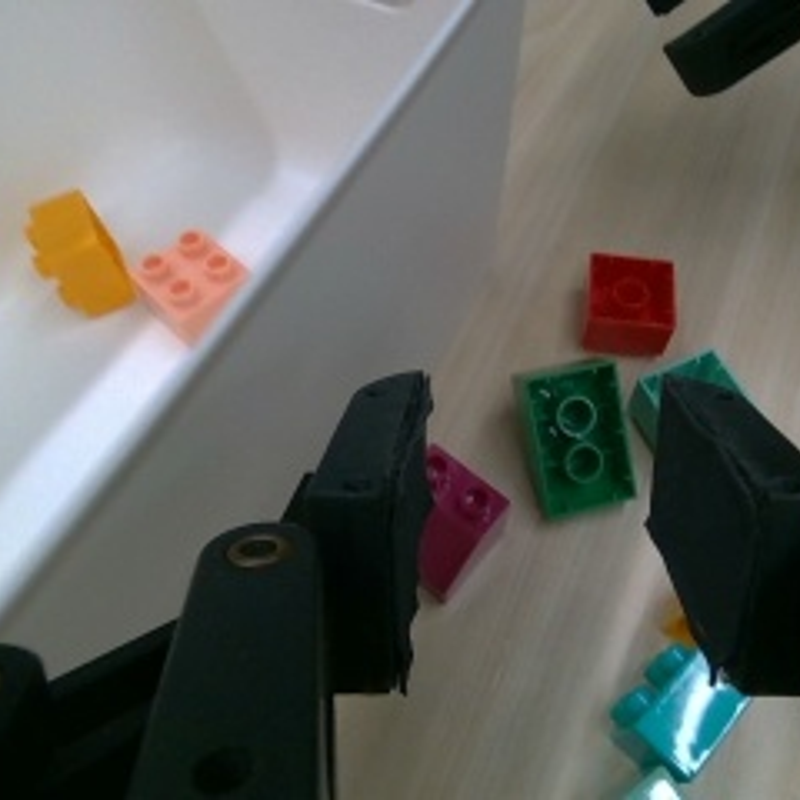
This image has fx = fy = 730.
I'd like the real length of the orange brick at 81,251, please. It's about 0.045 m long.
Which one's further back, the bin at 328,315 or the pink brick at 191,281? That would be the pink brick.
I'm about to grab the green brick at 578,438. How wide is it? I'd estimate 0.036 m.
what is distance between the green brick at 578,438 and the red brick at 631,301 0.064 m or so.
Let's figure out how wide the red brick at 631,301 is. roughly 0.032 m
